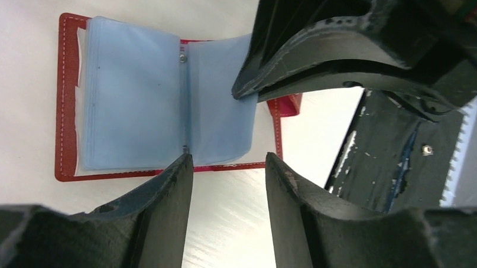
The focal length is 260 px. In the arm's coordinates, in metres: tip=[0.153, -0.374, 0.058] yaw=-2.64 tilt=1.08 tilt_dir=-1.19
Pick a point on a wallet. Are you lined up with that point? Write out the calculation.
Wallet: at (149, 108)
Where the gripper would land if lowered vertically: (222, 160)
Gap right in the picture ≈ -0.048 m
Gap up in the picture ≈ 0.035 m
Picture right, in the arm's axes = (cos(yaw), sin(yaw)) = (cos(-2.64), sin(-2.64)) = (-0.877, -0.481)
Picture up, in the arm's axes = (-sin(yaw), cos(yaw)) = (0.481, -0.877)
Move = gap right × picture right + gap up × picture up = -0.048 × (-0.877, -0.481) + 0.035 × (0.481, -0.877) = (0.059, -0.008) m
New position = tip + move = (0.153, -0.374) + (0.059, -0.008) = (0.212, -0.382) m
Distance to move = √(0.059² + (-0.008)²) = 0.060 m
Lined up (within 0.02 m)? 0.060 ≥ 0.02, so no
